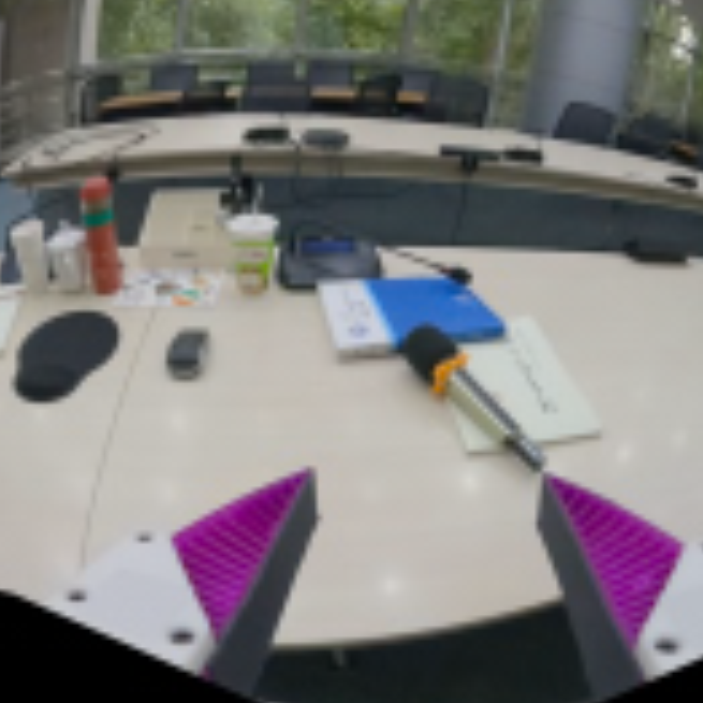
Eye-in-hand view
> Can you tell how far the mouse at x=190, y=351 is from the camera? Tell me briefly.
The mouse at x=190, y=351 appears at a camera distance of 0.682 m.
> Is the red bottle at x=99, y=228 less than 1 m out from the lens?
yep
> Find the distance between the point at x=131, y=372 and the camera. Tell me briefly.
The camera is separated from the point at x=131, y=372 by 0.673 m.
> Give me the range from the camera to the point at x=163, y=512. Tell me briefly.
The distance from the camera to the point at x=163, y=512 is 0.488 m.
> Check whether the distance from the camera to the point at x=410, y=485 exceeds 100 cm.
nope
